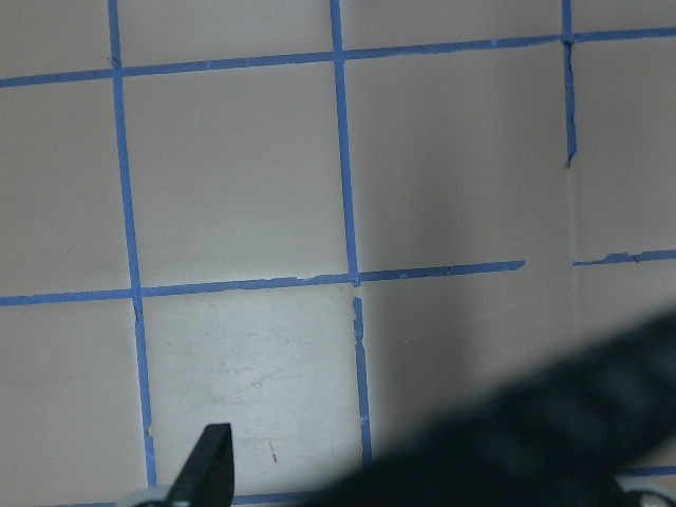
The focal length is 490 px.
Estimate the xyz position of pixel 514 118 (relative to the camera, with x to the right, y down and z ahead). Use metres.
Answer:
(0.185, -0.144, 0.525)

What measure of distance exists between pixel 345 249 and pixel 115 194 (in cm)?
25.8

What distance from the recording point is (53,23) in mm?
525

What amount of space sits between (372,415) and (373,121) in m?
0.321

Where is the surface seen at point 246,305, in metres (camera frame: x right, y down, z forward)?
(-0.105, 0.058, 0.535)

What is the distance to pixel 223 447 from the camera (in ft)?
0.430

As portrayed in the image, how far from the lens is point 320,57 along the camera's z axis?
1.719 ft

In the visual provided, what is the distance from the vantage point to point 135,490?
0.544m

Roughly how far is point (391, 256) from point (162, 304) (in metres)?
0.257

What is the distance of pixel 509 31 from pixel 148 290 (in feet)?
1.578

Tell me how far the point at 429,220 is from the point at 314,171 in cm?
13.5

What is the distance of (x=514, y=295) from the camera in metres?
0.532

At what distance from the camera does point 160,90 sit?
0.527m

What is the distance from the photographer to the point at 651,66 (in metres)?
0.522

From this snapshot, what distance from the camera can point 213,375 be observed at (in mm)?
539

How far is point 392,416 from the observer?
0.539 meters

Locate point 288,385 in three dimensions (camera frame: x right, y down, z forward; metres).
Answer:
(-0.059, 0.146, 0.538)

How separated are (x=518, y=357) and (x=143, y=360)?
412mm
